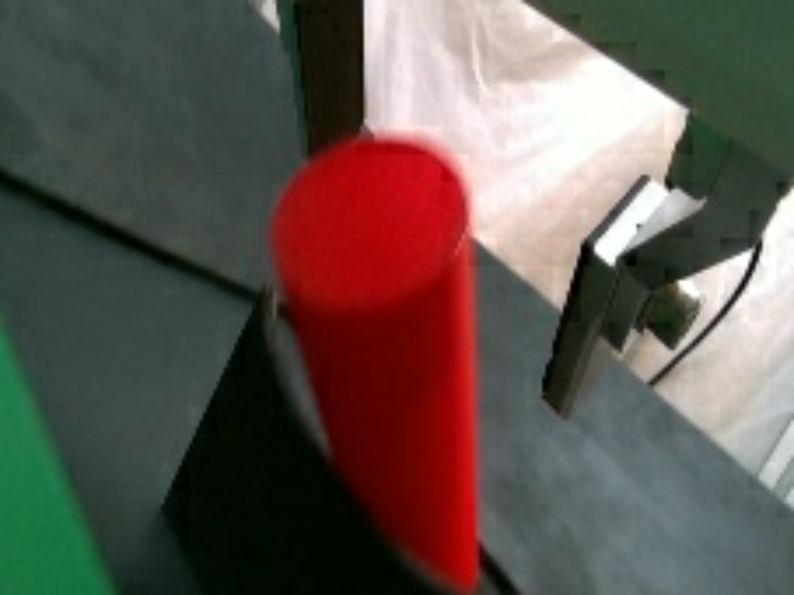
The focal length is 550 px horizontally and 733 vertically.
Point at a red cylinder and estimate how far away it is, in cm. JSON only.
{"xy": [372, 239], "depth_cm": 12.7}
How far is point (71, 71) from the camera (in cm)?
34.6
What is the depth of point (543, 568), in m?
0.36
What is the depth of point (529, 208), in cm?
64.3
